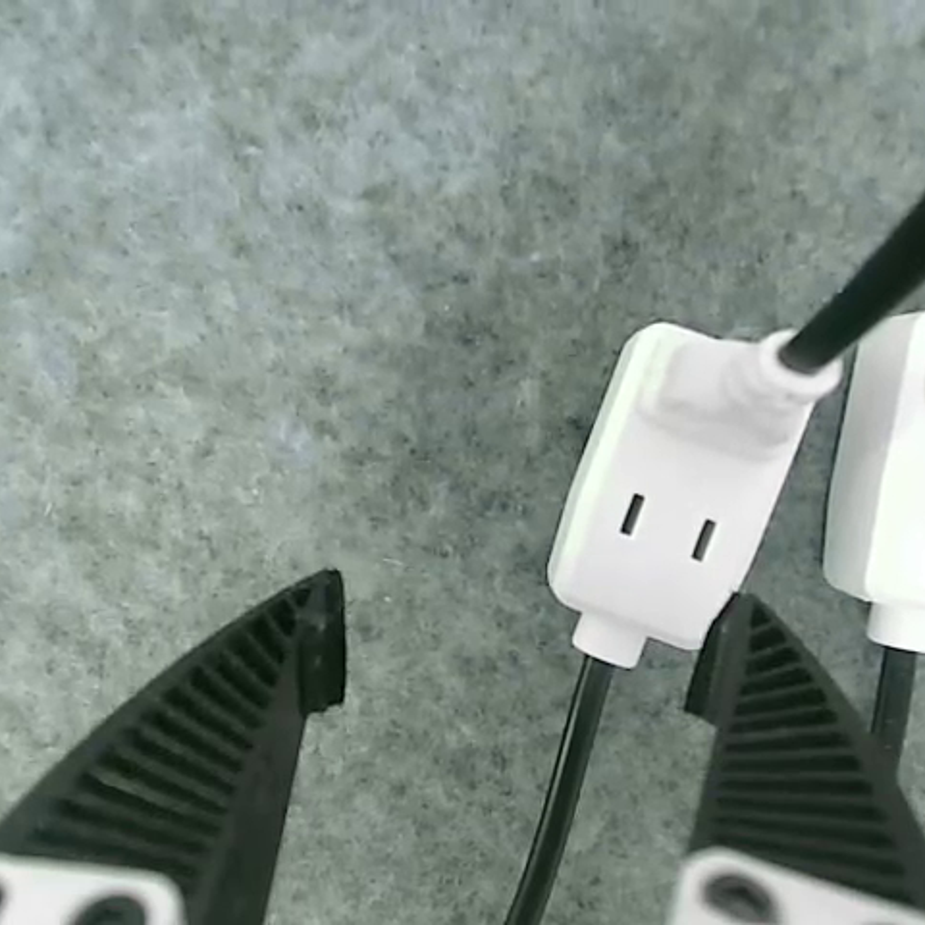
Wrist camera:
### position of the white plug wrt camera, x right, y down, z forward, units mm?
(42, -10, 118)

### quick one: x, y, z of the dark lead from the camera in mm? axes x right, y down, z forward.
(42, -21, 73)

